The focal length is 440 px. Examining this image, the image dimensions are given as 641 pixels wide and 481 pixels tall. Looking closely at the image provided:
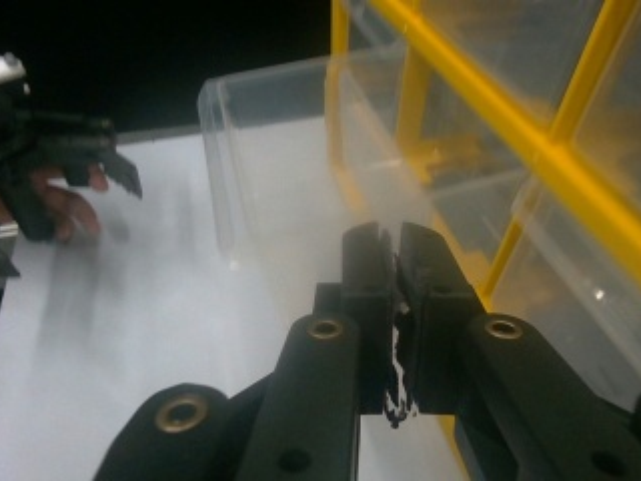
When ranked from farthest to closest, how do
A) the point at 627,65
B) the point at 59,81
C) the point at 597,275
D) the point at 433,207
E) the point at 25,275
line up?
1. the point at 59,81
2. the point at 25,275
3. the point at 433,207
4. the point at 597,275
5. the point at 627,65

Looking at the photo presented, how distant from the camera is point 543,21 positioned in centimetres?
14.7

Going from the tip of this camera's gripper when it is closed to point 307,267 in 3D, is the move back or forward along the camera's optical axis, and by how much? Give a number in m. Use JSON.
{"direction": "forward", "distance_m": 0.062}

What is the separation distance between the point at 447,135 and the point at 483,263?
0.117 metres

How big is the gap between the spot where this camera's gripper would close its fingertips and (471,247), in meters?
0.099

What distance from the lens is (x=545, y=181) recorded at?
0.155 metres

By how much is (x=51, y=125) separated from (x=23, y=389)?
194mm

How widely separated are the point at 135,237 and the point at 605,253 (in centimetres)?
38.6

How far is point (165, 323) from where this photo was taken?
356 mm

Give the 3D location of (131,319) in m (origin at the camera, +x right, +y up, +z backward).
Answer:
(-0.152, -0.064, -0.359)

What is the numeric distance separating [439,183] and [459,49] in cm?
11.0

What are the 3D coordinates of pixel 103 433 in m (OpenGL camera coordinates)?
(-0.146, -0.130, -0.301)

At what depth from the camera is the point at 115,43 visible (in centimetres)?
97.1

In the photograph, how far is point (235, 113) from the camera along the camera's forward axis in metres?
0.244

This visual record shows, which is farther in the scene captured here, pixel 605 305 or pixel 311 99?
pixel 311 99

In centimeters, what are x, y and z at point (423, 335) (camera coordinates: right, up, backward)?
(1.8, -1.7, -7.7)

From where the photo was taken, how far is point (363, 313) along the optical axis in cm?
7.8

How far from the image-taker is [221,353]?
338mm

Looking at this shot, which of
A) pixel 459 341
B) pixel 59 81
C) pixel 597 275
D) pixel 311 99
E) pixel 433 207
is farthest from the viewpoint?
pixel 59 81

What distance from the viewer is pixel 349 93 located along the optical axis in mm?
240

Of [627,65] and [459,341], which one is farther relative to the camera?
[627,65]

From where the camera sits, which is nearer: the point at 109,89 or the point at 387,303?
the point at 387,303

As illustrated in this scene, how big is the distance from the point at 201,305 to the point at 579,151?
11.94 inches

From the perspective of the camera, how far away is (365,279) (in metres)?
0.083

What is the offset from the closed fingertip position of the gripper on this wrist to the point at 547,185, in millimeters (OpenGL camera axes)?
(68, 27, -42)

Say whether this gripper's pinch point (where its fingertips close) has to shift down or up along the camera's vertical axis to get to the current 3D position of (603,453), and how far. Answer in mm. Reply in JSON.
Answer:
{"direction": "down", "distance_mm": 17}
